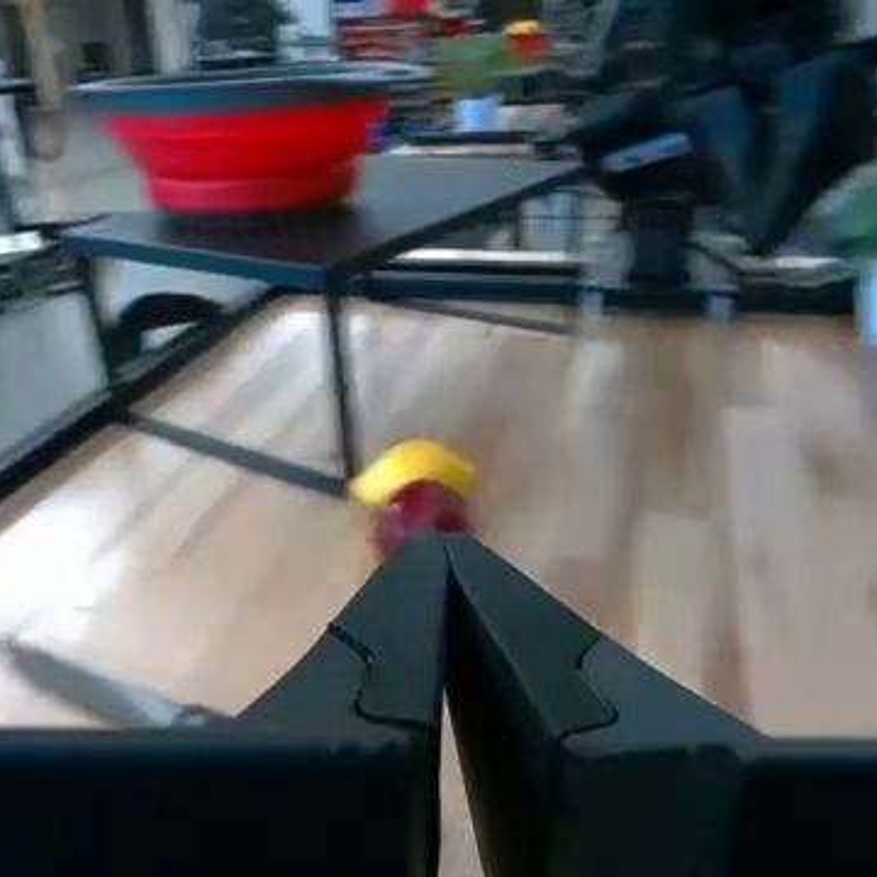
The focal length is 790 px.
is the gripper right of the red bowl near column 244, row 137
yes

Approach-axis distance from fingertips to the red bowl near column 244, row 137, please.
36.9 centimetres

